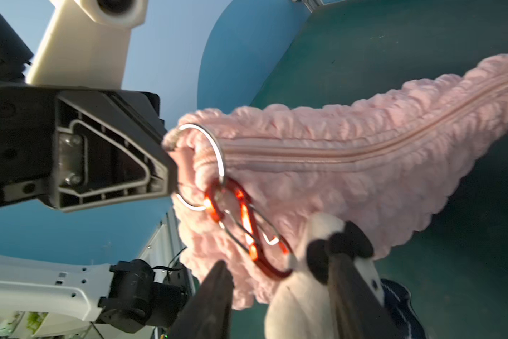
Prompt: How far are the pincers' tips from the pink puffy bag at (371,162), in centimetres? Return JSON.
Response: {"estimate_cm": 9.0}

